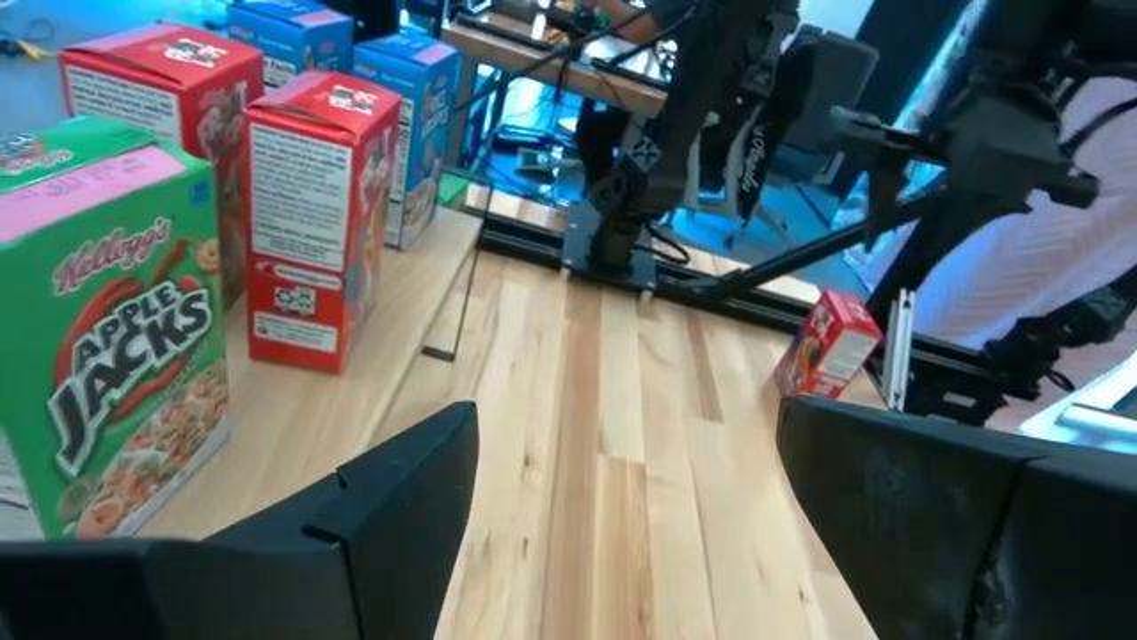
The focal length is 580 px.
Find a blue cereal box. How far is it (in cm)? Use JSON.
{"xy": [404, 61], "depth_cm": 32.4}
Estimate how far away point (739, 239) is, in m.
3.268
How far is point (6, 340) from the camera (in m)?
0.128
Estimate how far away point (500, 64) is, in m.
1.934
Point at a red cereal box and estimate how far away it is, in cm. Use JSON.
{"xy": [839, 335], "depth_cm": 56.8}
